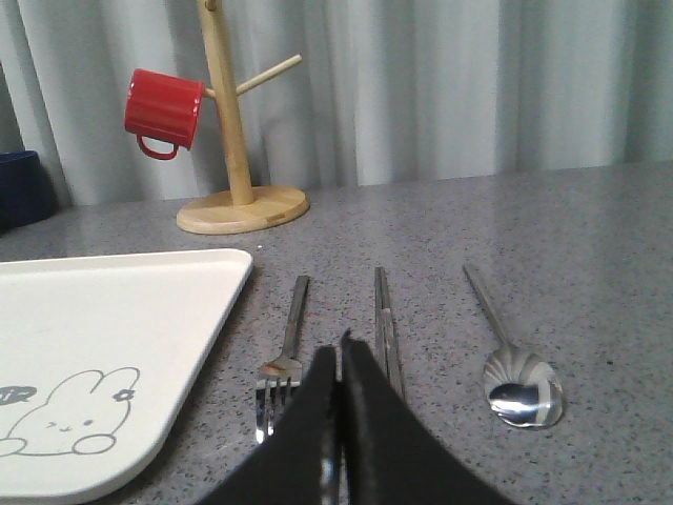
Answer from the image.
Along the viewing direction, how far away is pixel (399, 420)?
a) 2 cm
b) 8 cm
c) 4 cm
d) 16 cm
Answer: b
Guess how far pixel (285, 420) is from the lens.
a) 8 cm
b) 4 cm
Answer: a
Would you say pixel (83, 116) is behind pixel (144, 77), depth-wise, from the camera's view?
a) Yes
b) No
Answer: a
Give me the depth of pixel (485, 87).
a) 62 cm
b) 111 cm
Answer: a
